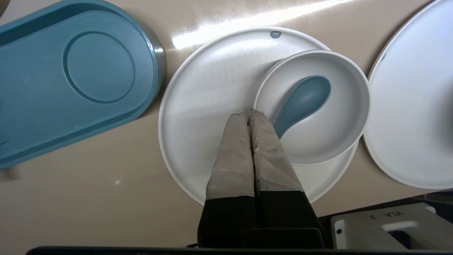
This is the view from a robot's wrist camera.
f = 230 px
Query: How far is the white dish at (x=409, y=129) from me, looking through this camera (millimeters)? A rough figure will do.
Result: approximately 287 mm
Query: Any idea how wide the spoon at (x=307, y=98) is (millimeters)? A rough figure will do.
Result: approximately 34 mm
Query: The spoon at (x=307, y=98) — how long is it (millimeters)? A rough figure will do.
Result: approximately 67 mm
